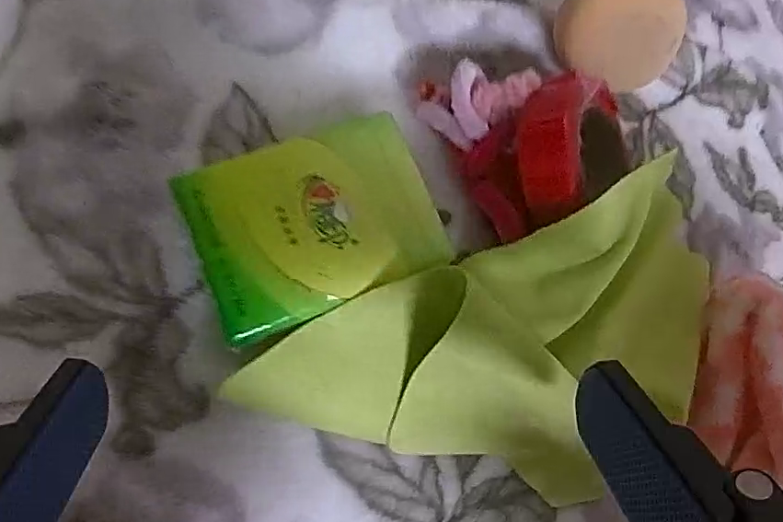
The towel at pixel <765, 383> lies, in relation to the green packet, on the right side of it in the image.
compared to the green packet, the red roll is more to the right in this shot.
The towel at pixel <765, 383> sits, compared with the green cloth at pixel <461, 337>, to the right in the photo.
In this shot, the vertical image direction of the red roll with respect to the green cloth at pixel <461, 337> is up.
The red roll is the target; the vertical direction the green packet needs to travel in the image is up.
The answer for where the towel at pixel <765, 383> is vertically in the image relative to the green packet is down.
